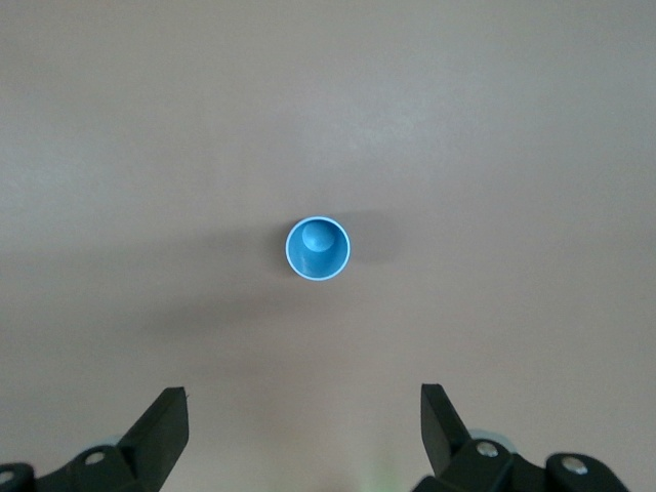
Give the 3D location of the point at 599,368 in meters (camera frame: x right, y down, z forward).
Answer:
(0.423, 0.190, 0.618)

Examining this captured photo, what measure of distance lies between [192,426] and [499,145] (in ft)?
2.086

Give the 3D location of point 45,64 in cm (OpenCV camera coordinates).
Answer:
(-38.2, -24.6, 52.7)

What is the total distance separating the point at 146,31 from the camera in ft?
1.703

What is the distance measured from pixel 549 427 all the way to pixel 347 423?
32.8 centimetres

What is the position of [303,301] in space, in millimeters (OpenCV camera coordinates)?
(-40, 81, 597)

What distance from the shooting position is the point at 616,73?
532mm

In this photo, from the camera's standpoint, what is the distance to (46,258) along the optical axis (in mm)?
580

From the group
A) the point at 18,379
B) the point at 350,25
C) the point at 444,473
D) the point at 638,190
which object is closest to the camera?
the point at 444,473

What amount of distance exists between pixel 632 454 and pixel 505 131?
57.1 centimetres

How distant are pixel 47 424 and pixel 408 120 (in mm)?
734

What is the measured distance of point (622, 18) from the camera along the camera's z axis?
1.699ft

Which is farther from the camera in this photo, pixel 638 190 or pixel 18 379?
pixel 18 379

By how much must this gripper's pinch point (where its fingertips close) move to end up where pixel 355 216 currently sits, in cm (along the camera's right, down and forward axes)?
(4.6, -10.4, 40.8)

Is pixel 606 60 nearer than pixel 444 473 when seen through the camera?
No

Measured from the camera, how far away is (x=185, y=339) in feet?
1.990

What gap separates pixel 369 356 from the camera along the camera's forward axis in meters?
0.613

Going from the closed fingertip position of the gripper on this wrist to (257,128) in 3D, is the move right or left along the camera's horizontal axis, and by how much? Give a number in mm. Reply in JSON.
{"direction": "left", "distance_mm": 90}

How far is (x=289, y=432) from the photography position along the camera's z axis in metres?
0.638

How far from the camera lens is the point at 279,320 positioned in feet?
1.976

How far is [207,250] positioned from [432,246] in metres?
0.328

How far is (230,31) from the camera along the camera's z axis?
520 mm

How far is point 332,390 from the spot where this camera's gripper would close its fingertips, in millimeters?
489

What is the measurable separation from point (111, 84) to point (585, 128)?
65.5 cm

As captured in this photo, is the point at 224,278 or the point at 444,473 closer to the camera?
the point at 444,473

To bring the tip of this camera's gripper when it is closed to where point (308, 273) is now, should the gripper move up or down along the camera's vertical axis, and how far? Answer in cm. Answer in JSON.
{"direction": "up", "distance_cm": 2.6}

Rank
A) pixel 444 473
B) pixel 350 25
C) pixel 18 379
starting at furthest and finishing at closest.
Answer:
pixel 18 379 → pixel 350 25 → pixel 444 473
